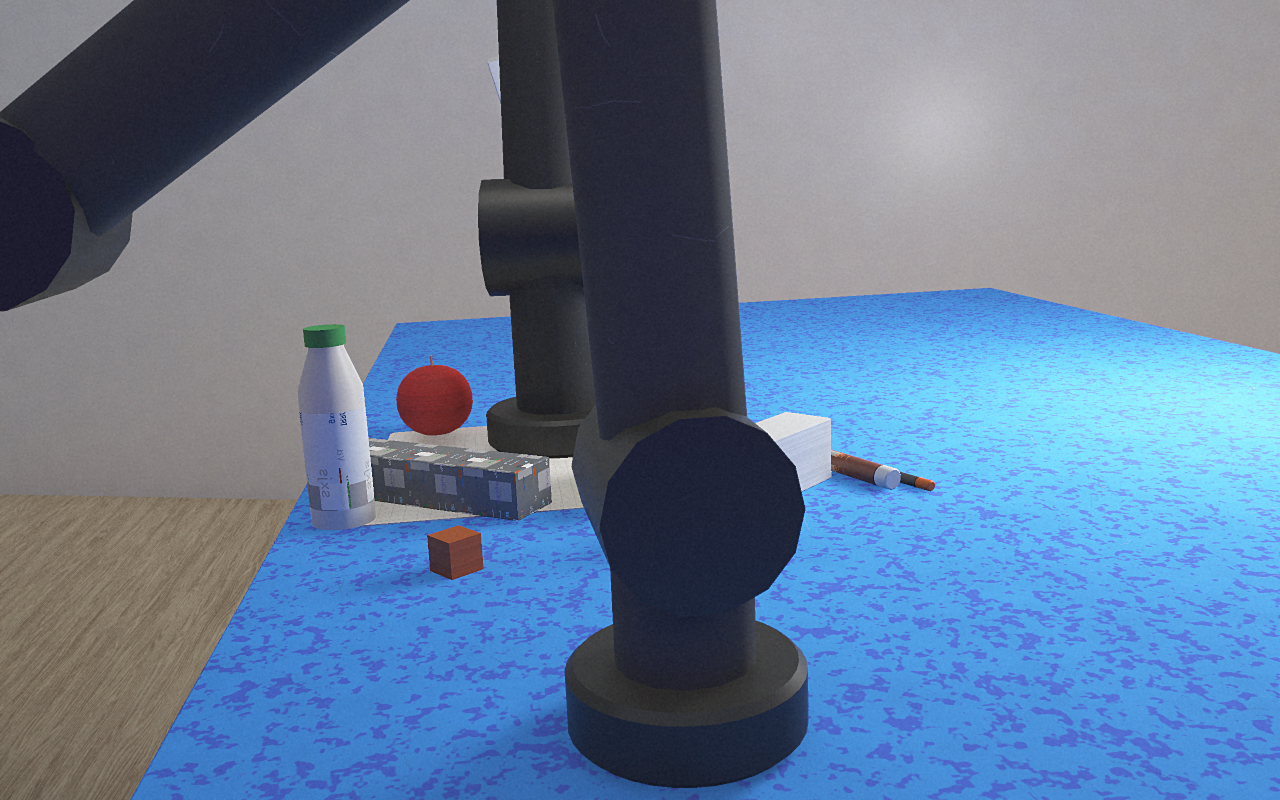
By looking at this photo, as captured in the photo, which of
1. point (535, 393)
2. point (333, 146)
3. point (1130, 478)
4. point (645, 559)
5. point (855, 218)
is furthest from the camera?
point (333, 146)

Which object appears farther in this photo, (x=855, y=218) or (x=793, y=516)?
(x=855, y=218)

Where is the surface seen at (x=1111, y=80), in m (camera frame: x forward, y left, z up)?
(3.035, -1.337, 0.906)

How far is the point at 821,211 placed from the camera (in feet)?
10.693

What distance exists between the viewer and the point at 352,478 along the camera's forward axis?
80.0cm

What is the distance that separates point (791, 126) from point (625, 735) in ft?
9.735

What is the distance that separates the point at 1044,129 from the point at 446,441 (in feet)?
8.489

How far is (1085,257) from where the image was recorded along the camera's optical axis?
10.338 ft

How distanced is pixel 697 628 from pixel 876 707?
0.115 m

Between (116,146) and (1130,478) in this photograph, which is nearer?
(116,146)

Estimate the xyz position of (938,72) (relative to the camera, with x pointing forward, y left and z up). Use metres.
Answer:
(3.113, -0.868, 0.953)

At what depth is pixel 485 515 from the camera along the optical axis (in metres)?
0.819

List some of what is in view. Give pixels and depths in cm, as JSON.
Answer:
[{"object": "block", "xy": [455, 552], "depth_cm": 69.7}, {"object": "bottle", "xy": [334, 433], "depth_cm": 78.8}]

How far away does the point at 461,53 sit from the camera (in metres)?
3.353

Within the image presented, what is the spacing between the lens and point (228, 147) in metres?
3.562

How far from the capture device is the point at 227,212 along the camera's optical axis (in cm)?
361.3

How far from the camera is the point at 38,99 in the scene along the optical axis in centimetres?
45.5

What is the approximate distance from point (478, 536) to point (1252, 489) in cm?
58.1
